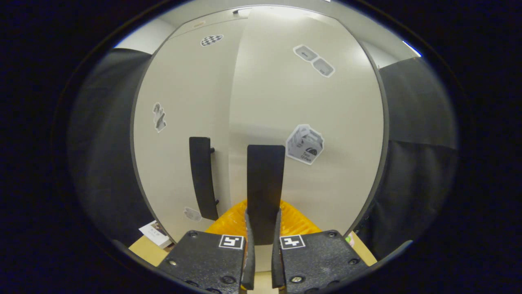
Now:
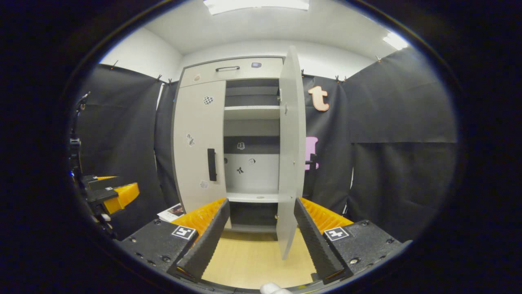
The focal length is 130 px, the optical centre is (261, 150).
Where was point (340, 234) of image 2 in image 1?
on the gripper
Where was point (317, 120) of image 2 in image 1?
hidden
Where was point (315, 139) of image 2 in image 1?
hidden
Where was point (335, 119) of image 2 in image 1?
hidden
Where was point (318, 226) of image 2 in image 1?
on the gripper
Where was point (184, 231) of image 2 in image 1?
on the gripper
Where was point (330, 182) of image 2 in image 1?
hidden
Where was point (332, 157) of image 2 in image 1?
hidden
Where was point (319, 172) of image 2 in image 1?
hidden
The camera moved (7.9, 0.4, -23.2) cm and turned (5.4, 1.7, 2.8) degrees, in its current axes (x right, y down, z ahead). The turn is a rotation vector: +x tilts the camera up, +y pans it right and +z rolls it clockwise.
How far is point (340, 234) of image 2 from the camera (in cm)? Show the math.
Match in image 1: it moves with the camera, so can't triangulate
Depth ~ 5.4 cm
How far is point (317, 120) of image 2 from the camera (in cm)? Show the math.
Match in image 1: hidden, so can't triangulate
Depth ~ 105.5 cm
